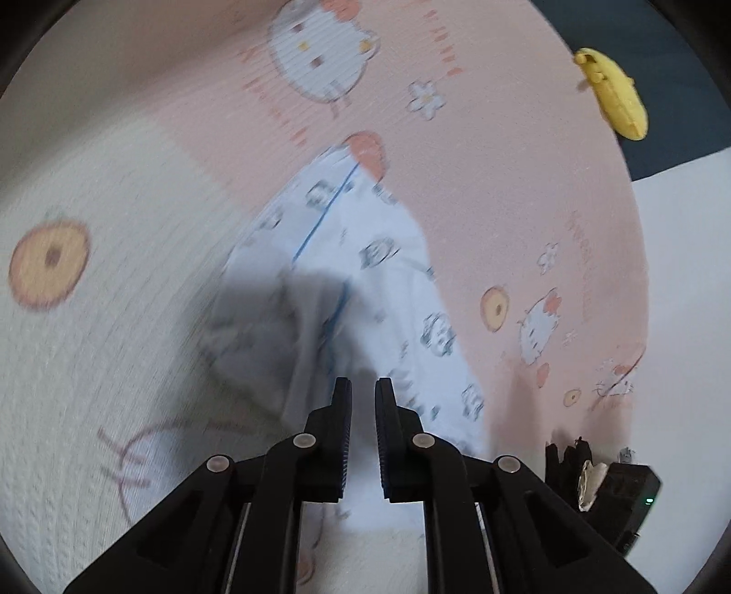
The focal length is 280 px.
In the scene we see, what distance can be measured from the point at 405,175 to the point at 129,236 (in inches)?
11.75

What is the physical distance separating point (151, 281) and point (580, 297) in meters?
0.673

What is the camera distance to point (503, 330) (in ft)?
1.331

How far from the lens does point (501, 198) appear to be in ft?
1.148

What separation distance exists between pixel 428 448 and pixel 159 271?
16.4 cm

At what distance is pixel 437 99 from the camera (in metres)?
0.287

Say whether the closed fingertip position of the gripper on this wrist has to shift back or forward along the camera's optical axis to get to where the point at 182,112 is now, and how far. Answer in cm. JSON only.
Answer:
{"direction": "forward", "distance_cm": 3.6}

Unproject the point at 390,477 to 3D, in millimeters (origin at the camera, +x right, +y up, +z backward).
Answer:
(8, -48, -72)

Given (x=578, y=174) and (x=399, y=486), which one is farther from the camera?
(x=578, y=174)

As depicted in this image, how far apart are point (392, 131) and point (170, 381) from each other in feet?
1.140

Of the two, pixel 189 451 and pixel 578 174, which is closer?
pixel 189 451

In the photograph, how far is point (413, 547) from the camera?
17.4 centimetres

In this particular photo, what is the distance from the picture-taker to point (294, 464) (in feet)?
0.222

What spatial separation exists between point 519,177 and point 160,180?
438mm

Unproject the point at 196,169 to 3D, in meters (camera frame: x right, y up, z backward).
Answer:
(-0.128, 0.110, -0.171)

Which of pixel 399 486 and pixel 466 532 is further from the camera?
pixel 399 486

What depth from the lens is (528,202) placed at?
355mm

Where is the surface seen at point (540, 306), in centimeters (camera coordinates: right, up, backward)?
(32.7, 1.0, -44.2)

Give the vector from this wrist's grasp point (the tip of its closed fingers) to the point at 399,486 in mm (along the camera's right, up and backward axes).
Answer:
(11, -15, 62)

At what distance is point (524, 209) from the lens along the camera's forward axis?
360 mm

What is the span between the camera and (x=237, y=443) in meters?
0.133

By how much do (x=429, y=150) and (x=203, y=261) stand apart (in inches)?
11.91

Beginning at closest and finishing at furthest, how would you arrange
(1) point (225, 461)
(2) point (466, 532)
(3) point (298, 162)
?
1. (2) point (466, 532)
2. (1) point (225, 461)
3. (3) point (298, 162)

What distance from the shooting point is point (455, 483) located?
6.0cm

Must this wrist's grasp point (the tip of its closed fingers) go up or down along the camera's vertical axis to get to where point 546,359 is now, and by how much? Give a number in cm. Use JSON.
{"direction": "down", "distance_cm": 6.4}

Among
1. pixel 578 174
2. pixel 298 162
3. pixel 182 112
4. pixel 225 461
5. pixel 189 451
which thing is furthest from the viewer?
pixel 578 174

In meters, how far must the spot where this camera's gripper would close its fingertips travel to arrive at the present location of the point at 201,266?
0.121
